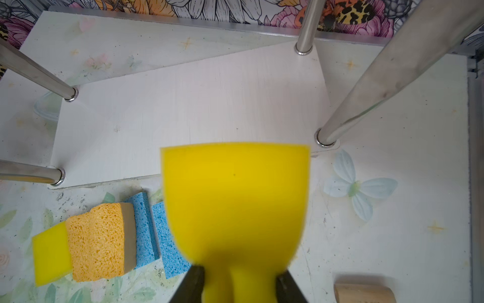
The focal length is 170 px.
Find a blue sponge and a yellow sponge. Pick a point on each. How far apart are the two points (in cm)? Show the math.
Blue sponge: pixel (175, 264), depth ≈ 28.7 cm
Yellow sponge: pixel (53, 266), depth ≈ 30.2 cm
Gap across the image ≈ 22.6 cm
Depth gap = 30.2 - 28.7 = 1.5 cm
Total distance = √(gap across the image² + depth gap²) = √(22.6² + 1.5²) = 22.6 cm
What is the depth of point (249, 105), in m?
0.285
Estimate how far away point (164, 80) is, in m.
0.320
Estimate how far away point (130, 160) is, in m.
0.289
